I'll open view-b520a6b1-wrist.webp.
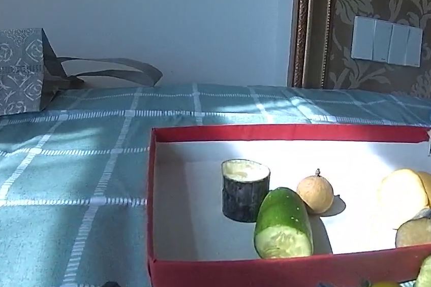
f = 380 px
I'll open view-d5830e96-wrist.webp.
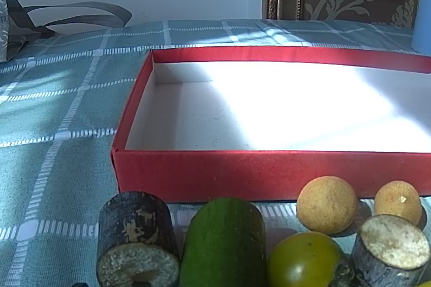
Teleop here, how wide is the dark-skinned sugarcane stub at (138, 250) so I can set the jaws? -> 3.1 centimeters
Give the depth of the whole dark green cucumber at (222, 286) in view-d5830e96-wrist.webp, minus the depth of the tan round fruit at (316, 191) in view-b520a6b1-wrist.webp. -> -14.6 centimeters
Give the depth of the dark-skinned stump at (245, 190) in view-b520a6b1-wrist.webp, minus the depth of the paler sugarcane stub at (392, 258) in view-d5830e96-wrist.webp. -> 12.4 centimeters
